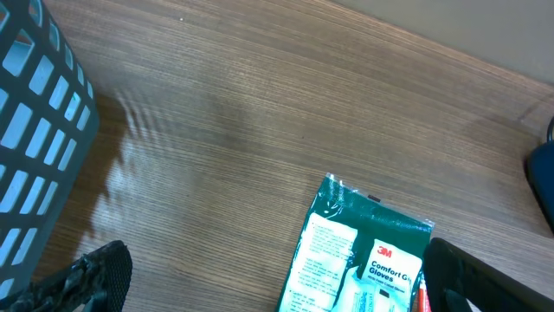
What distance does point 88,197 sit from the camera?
0.894 ft

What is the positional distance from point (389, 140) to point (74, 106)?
326mm

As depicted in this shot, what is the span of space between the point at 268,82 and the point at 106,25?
0.20 metres

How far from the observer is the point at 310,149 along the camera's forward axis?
12.85 inches

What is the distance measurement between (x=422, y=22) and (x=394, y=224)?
0.941 ft

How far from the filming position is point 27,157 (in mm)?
179

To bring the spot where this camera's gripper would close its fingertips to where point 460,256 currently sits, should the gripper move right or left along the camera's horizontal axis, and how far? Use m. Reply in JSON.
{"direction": "right", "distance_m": 0.053}

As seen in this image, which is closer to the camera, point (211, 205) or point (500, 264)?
point (211, 205)

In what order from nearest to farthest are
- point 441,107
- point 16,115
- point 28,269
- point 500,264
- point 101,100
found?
point 16,115 < point 28,269 < point 101,100 < point 500,264 < point 441,107

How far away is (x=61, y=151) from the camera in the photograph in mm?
219

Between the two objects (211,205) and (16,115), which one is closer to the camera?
(16,115)

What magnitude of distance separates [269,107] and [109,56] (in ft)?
0.63

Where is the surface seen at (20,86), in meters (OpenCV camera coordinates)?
(-0.146, -0.040, 0.158)

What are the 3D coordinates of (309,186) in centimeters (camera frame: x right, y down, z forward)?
(3.5, 3.3, 31.3)

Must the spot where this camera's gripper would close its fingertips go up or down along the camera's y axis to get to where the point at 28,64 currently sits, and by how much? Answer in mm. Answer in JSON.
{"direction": "up", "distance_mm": 87}

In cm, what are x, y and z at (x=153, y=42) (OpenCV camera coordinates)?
(-14.8, -13.6, 33.2)

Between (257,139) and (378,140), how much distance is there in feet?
0.49

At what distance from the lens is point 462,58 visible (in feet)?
1.34

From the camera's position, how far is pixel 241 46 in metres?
0.35

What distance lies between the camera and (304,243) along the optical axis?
0.936ft

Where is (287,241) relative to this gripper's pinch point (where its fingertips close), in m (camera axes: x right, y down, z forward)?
(0.011, 0.054, 0.197)

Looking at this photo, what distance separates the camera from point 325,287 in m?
0.27

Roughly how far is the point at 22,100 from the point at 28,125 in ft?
0.06

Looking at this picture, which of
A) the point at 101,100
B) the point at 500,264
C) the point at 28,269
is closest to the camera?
the point at 28,269

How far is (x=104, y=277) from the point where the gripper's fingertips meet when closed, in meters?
0.05

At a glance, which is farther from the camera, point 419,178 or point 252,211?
point 419,178

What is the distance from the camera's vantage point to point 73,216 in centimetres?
26.6
